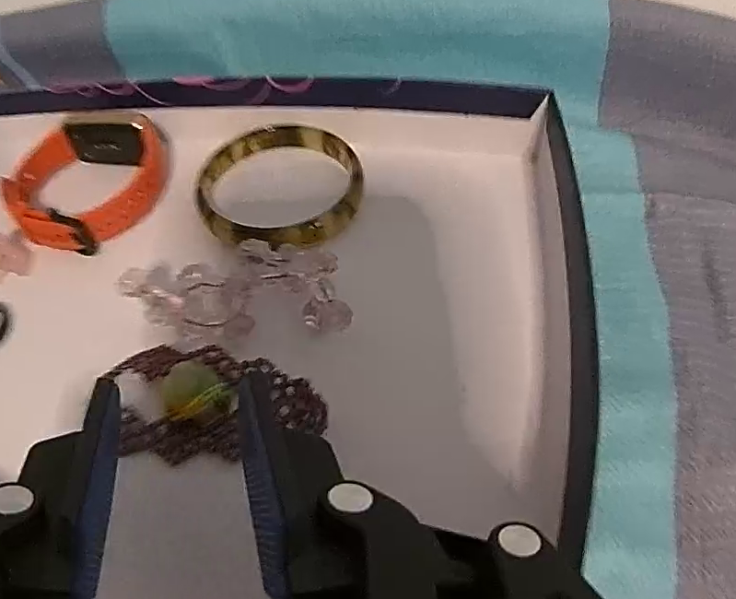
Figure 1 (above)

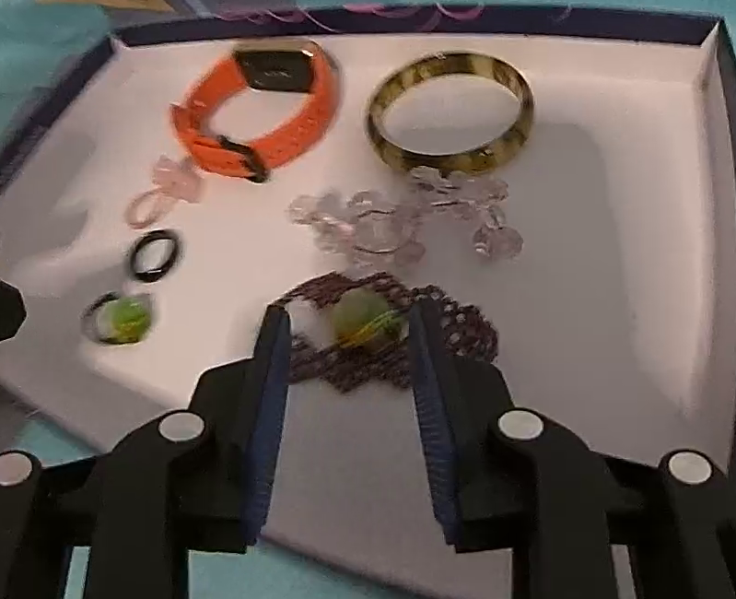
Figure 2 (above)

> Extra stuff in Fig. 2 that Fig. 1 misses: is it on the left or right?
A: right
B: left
B
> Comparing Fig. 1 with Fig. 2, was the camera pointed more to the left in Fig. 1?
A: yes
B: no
B
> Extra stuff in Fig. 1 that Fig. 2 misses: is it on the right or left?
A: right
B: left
A
